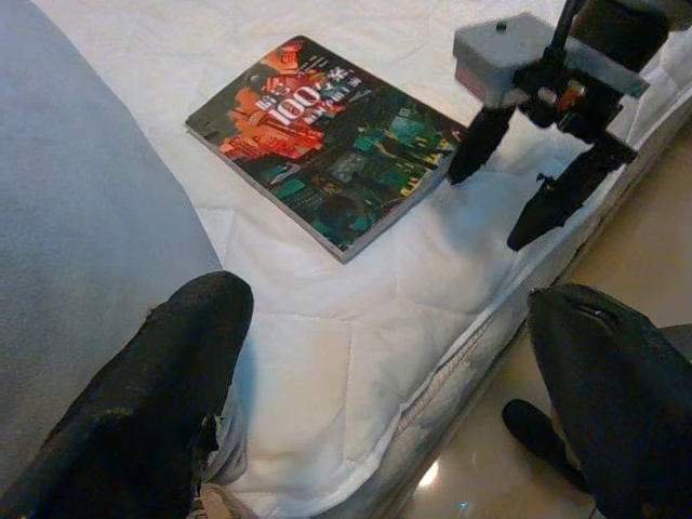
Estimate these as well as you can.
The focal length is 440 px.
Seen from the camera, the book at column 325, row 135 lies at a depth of 36.7 cm.
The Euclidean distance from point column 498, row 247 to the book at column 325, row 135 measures 16.7 cm.
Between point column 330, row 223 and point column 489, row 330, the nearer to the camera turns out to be point column 330, row 223.
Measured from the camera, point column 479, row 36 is 21.6 cm away.
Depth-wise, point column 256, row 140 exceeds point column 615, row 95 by 14.5 cm.
